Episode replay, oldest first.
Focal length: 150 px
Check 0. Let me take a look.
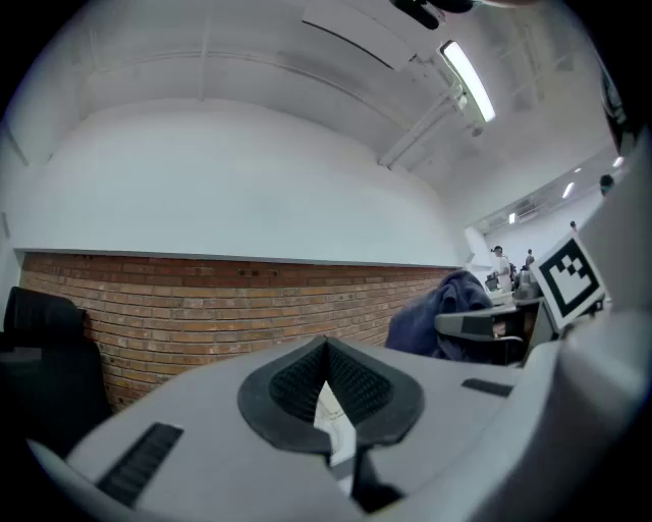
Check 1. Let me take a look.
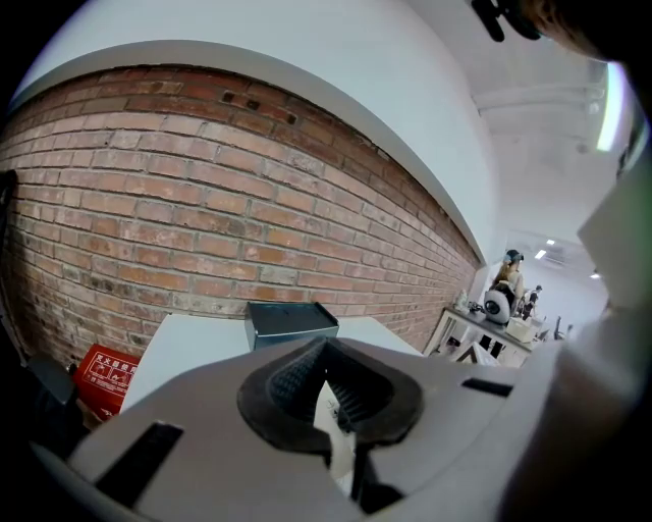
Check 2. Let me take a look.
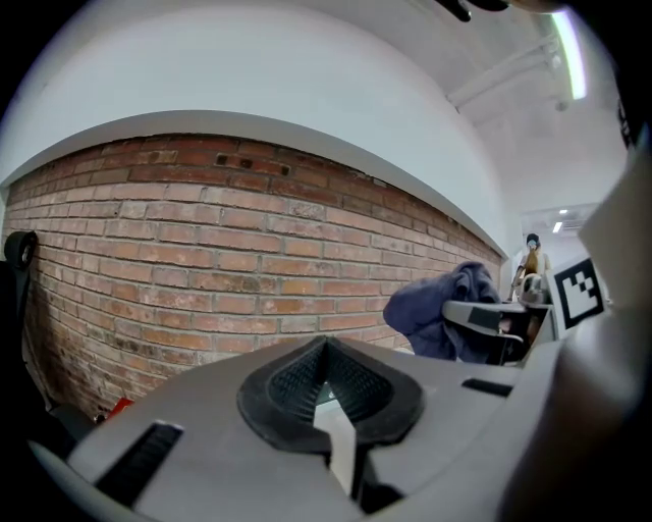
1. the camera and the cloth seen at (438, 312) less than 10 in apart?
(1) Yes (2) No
(1) Yes
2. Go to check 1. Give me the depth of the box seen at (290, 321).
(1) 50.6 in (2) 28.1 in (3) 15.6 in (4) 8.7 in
(3) 15.6 in
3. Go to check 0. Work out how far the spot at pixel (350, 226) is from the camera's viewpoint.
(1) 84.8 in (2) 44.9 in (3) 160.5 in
(2) 44.9 in
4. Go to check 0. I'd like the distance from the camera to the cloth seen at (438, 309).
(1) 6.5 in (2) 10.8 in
(1) 6.5 in
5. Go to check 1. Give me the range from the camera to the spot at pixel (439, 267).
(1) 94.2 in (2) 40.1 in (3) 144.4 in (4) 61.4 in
(2) 40.1 in
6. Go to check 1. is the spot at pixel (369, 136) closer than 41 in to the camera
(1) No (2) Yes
(2) Yes
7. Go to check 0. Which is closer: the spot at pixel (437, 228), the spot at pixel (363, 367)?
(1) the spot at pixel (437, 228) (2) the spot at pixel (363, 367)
(2) the spot at pixel (363, 367)
